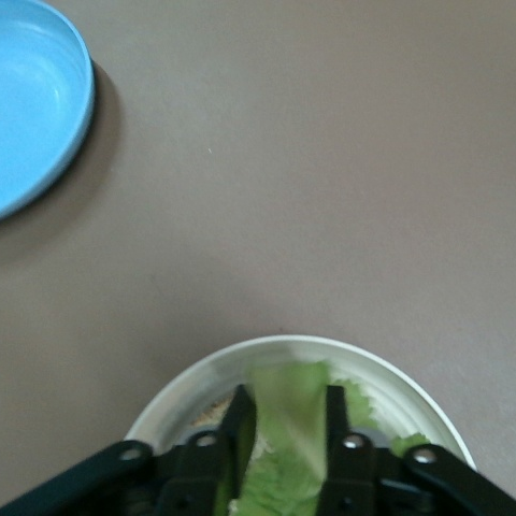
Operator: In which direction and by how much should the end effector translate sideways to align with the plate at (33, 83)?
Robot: Left: 21.1 centimeters
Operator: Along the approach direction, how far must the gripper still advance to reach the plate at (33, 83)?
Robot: 18.2 centimeters
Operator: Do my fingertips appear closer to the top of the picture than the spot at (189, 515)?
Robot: Yes
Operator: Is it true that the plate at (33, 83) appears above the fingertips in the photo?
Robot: Yes
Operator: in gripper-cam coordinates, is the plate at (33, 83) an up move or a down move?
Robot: Up
